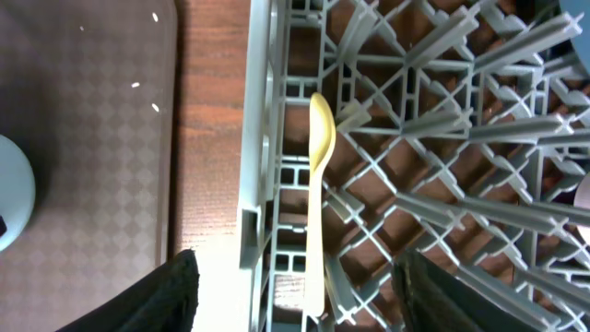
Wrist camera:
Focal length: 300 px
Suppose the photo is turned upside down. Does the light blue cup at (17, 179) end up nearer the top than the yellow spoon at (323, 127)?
yes
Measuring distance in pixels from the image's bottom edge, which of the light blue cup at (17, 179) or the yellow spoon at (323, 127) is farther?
the yellow spoon
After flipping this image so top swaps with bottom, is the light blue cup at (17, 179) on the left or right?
left
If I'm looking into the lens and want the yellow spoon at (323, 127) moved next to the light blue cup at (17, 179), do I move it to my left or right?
right
